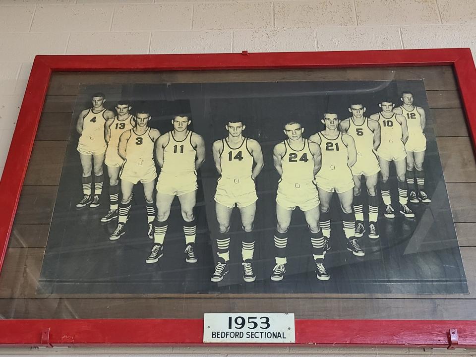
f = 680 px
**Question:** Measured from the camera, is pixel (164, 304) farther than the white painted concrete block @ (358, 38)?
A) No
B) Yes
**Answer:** A

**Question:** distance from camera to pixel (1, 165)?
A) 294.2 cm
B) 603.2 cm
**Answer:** A

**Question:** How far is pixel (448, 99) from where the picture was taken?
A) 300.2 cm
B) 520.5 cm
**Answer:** A

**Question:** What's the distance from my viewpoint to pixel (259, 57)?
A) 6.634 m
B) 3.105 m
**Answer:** B

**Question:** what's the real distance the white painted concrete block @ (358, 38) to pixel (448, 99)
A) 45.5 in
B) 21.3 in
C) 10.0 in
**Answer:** B

